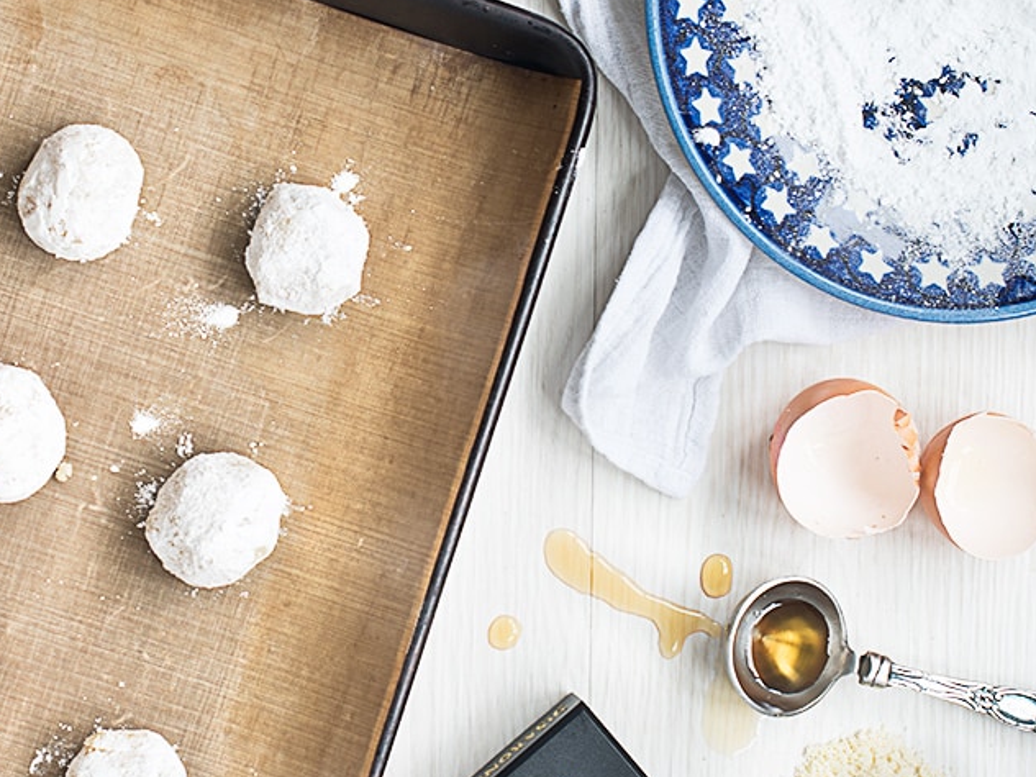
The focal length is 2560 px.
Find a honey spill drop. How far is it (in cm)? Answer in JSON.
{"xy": [623, 590], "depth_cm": 70.4}
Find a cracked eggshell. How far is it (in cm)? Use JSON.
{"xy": [846, 459], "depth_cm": 69.8}
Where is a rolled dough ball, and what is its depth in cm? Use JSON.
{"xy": [217, 518], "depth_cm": 65.2}
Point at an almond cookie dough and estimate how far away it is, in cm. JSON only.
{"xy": [0, 431], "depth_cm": 65.0}
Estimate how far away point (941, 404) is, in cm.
71.4
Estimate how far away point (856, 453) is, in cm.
69.7
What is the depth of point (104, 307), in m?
0.675
